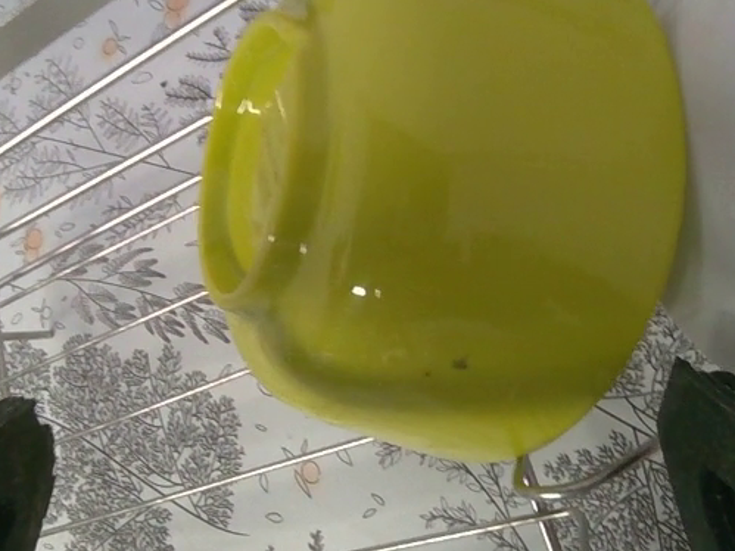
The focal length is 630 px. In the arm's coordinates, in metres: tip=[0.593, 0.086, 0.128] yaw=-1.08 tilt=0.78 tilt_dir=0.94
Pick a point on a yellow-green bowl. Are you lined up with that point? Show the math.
Yellow-green bowl: pixel (444, 201)
Where the gripper would land if lowered straight down: (373, 426)
Gap right in the image ≈ 0.017 m
Gap up in the image ≈ 0.033 m
Image right, in the arm's axes = (cos(yaw), sin(yaw)) = (cos(-1.08), sin(-1.08)) = (0.471, -0.882)
Image up, in the arm's axes = (-sin(yaw), cos(yaw)) = (0.882, 0.471)
Move = gap right · image right + gap up · image up = 0.017 · (0.471, -0.882) + 0.033 · (0.882, 0.471) = (0.037, 0.001) m
Target = tip + move = (0.593, 0.086) + (0.037, 0.001) = (0.630, 0.087) m
Length of the move = √(0.037² + 0.001²) = 0.037 m
Lined up (within 0.02 m)? 0.037 ≥ 0.02, so no
